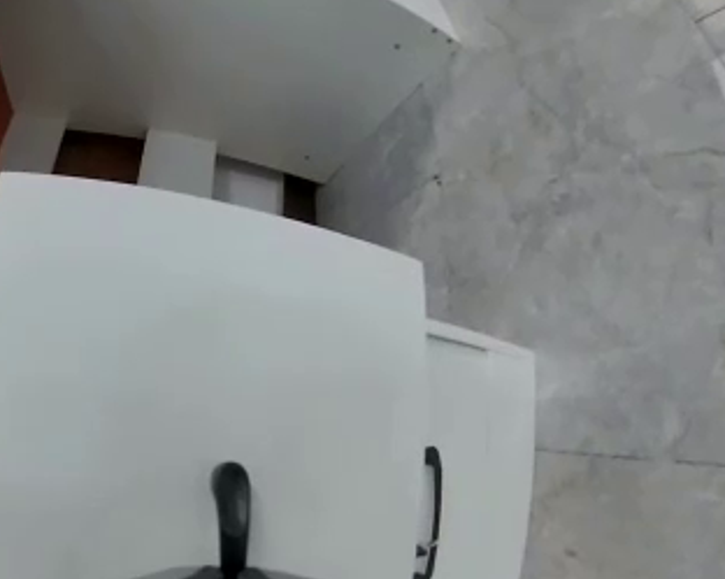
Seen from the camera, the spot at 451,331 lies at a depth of 34.2 centimeters.
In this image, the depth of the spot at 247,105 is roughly 73.9 centimeters.
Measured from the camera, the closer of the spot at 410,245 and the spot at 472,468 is the spot at 472,468.
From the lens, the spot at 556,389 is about 39.9 centimeters away.
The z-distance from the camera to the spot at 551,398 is 40.1 centimeters.
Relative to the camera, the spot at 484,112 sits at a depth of 57.8 centimeters.
